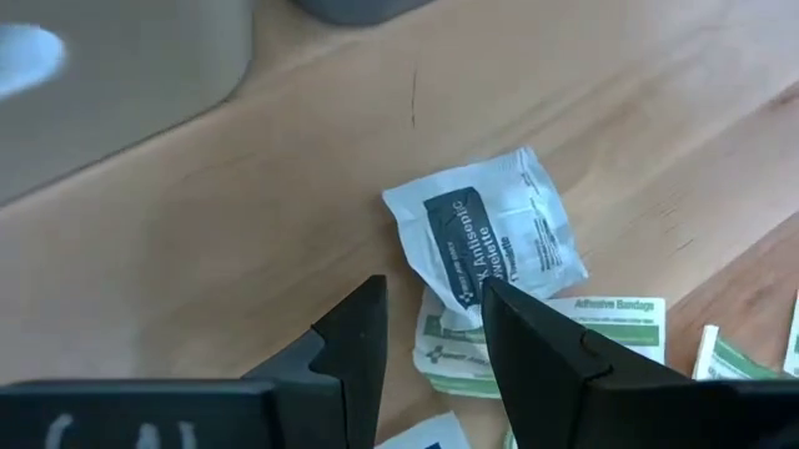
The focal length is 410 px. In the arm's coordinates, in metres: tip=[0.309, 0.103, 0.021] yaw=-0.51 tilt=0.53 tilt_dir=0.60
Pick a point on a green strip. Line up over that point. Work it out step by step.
Green strip: at (628, 334)
Where the gripper would land: (422, 295)
Offset right in the image: about 0.073 m
Offset up in the image: about -0.014 m
Image right, in the arm's axes = (cos(yaw), sin(yaw)) = (cos(-0.51), sin(-0.51)) = (0.873, -0.488)
Image up, in the arm's axes = (-sin(yaw), cos(yaw)) = (0.488, 0.873)
Move = offset right * image right + offset up * image up = 0.073 * (0.873, -0.488) + (-0.014) * (0.488, 0.873) = (0.057, -0.048) m
Goal = tip + move = (0.309, 0.103) + (0.057, -0.048) = (0.366, 0.055) m
Length of the move = sqrt(0.057^2 + (-0.048)^2) = 0.075 m
Already lined up (within 0.02 m)? 0.075 >= 0.02, so no
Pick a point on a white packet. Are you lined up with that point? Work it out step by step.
White packet: at (478, 212)
Where the gripper would land: (422, 295)
Offset right in the image: about 0.017 m
Offset up in the image: about 0.025 m
Image right, in the arm's axes = (cos(yaw), sin(yaw)) = (cos(-0.51), sin(-0.51)) = (0.873, -0.488)
Image up, in the arm's axes = (-sin(yaw), cos(yaw)) = (0.488, 0.873)
Move = offset right * image right + offset up * image up = 0.017 * (0.873, -0.488) + 0.025 * (0.488, 0.873) = (0.027, 0.014) m
Goal = tip + move = (0.309, 0.103) + (0.027, 0.014) = (0.336, 0.117) m
Length of the move = sqrt(0.027^2 + 0.014^2) = 0.030 m
Lined up (within 0.02 m)? 0.030 >= 0.02, so no
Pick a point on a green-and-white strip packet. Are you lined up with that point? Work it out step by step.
Green-and-white strip packet: at (722, 362)
Where the gripper would land: (422, 295)
Offset right in the image: about 0.112 m
Offset up in the image: about -0.026 m
Image right, in the arm's axes = (cos(yaw), sin(yaw)) = (cos(-0.51), sin(-0.51)) = (0.873, -0.488)
Image up, in the arm's axes = (-sin(yaw), cos(yaw)) = (0.488, 0.873)
Move = offset right * image right + offset up * image up = 0.112 * (0.873, -0.488) + (-0.026) * (0.488, 0.873) = (0.085, -0.077) m
Goal = tip + move = (0.309, 0.103) + (0.085, -0.077) = (0.394, 0.026) m
Length of the move = sqrt(0.085^2 + (-0.077)^2) = 0.115 m
Lined up (within 0.02 m)? 0.115 >= 0.02, so no
